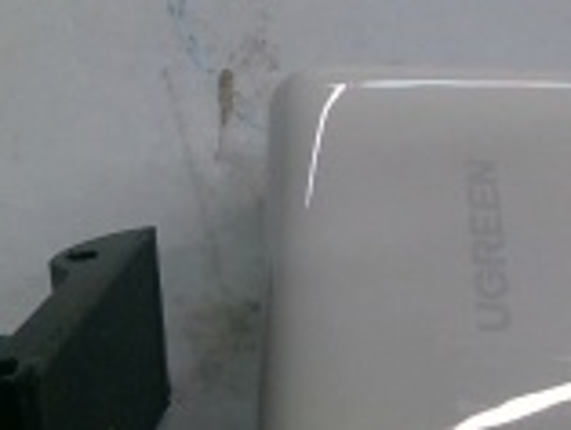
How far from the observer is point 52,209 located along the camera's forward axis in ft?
0.380

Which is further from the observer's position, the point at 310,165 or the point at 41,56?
the point at 41,56

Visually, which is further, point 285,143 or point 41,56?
point 41,56

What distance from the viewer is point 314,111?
0.090 metres

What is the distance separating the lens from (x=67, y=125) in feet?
0.405

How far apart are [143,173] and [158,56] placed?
2.2 cm

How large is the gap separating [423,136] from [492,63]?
4.8 cm

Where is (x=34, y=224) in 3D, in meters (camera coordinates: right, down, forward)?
(-0.035, 0.001, 0.115)

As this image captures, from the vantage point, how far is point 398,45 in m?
0.130

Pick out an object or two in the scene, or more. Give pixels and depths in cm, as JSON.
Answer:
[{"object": "white UGREEN plug charger", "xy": [474, 293], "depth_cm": 7.7}]

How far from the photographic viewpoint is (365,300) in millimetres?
77

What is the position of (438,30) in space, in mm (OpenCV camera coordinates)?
(26, -31, 132)

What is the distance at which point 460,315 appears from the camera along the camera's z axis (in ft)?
0.249

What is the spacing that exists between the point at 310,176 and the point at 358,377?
0.076ft

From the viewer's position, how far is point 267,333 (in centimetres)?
7.9

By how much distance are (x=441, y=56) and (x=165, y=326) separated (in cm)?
6.3

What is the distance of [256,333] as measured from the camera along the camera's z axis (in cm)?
10.5
